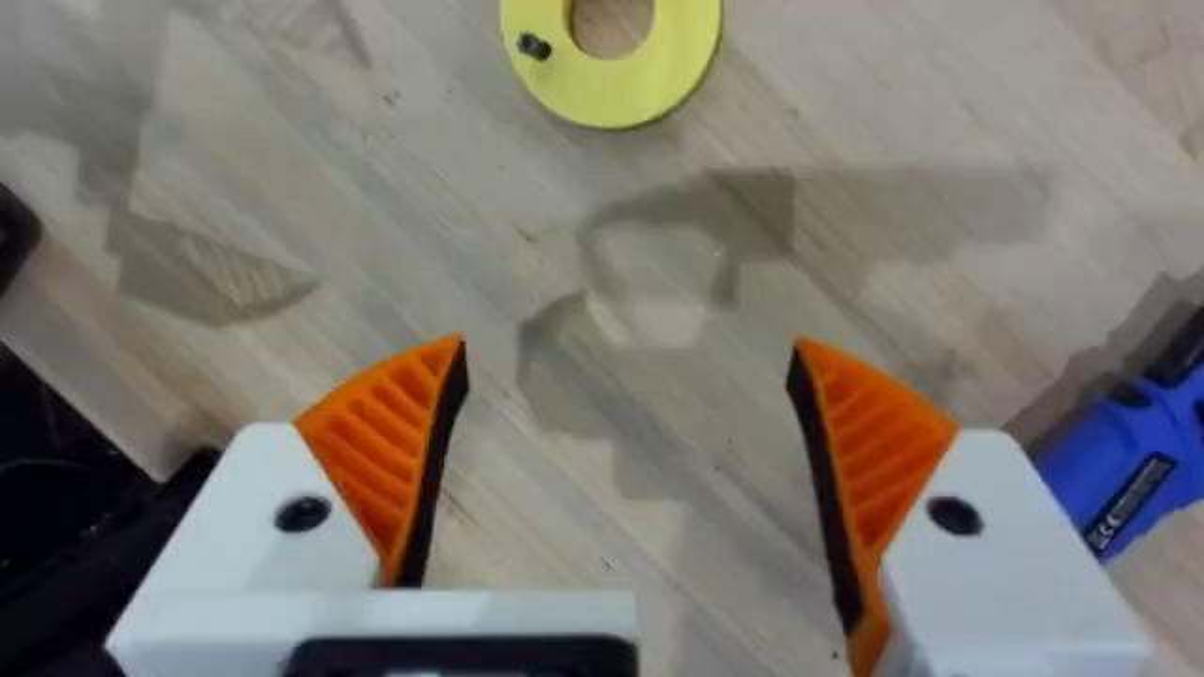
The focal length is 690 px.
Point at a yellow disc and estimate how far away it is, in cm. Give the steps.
Pixel: (612, 38)
Edges: (514, 63), (708, 63)
Size in pixels = 708 − 514 = 194 px
Actual size ≈ 7.9 cm
Distance from the camera = focal length × actual size / size in pixels = 690 × 7.9 / 194 = 28.1 cm
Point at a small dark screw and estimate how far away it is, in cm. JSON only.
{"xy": [533, 46], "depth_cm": 26.8}
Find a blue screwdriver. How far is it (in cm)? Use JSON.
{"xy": [1129, 452], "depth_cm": 26.1}
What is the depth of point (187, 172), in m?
0.33
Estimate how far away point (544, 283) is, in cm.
31.7
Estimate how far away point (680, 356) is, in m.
0.32
